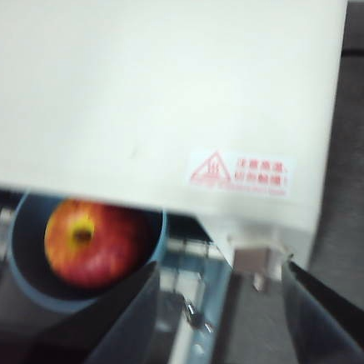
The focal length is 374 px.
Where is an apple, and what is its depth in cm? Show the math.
Position in the image: (94, 241)
Endpoints: (44, 236), (143, 256)
Span in the image = √((143 − 44)² + (256 − 236)²) = 101 px
Actual span ≈ 6.9 cm
Depth = focal length × actual span / span in the image = 374 × 6.9 / 101 = 25.6 cm
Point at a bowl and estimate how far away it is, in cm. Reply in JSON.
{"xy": [34, 282], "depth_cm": 26.0}
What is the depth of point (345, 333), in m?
0.084
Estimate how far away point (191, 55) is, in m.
0.215
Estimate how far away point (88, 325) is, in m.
0.085
